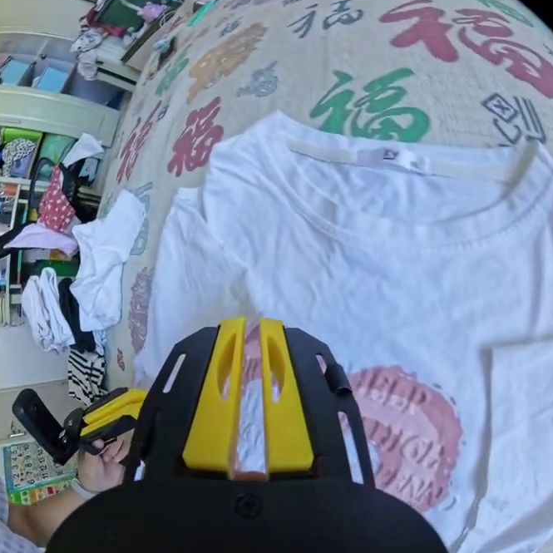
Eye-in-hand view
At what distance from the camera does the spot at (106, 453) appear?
It's 177 millimetres away.
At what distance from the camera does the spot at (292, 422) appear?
It's 63 millimetres away.
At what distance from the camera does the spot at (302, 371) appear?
It's 84 millimetres away.
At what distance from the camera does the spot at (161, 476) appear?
It's 41 millimetres away.
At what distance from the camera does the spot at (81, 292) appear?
It's 345 millimetres away.
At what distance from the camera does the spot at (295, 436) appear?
It's 58 millimetres away.
